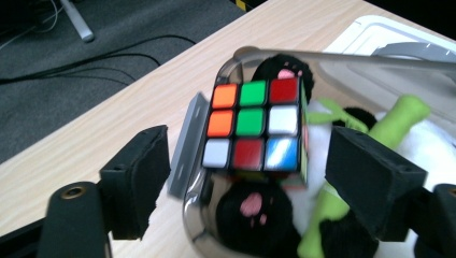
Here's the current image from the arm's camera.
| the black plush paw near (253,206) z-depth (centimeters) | 12.9 |
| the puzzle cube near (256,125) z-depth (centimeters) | 13.8 |
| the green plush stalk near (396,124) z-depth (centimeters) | 14.2 |
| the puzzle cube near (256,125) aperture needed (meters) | 0.057 |
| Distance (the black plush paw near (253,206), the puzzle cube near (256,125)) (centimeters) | 4.6 |
